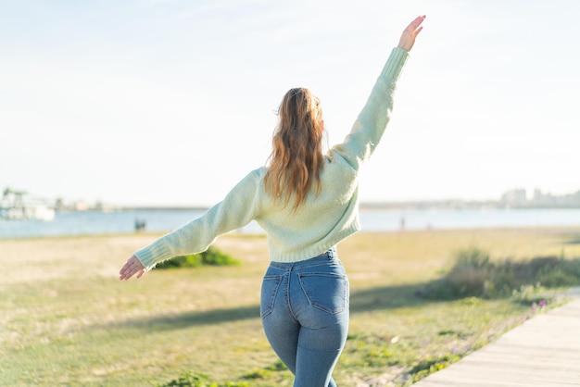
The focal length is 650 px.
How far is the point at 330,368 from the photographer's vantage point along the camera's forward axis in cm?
268

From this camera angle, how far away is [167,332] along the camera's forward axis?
862cm

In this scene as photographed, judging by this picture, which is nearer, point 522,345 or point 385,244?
point 522,345

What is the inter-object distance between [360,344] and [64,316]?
4.99m

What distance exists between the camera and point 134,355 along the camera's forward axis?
7297 millimetres

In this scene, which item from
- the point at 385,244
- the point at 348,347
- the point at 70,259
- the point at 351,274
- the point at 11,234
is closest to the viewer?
the point at 348,347

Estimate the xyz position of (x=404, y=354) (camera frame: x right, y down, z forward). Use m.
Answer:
(1.15, 1.62, 6.48)

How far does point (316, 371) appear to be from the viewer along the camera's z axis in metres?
2.65

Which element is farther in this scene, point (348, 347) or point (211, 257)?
point (211, 257)

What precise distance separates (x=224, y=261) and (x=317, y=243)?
15477 mm

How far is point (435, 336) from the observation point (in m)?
7.32

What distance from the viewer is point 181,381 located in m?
5.45

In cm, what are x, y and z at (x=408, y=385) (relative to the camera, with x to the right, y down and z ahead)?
(82, 134, 450)

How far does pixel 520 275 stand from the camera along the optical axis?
1159cm

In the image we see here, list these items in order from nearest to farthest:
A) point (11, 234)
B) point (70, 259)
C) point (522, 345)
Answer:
point (522, 345) < point (70, 259) < point (11, 234)

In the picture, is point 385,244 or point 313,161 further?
point 385,244

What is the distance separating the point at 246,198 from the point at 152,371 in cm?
433

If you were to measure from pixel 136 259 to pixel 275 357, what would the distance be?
4.40 meters

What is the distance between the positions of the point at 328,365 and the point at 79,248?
21997 millimetres

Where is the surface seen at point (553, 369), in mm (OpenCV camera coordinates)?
(1906, 1276, 4664)

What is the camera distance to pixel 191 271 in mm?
16312

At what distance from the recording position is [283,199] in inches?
105

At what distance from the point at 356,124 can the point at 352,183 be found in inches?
12.1
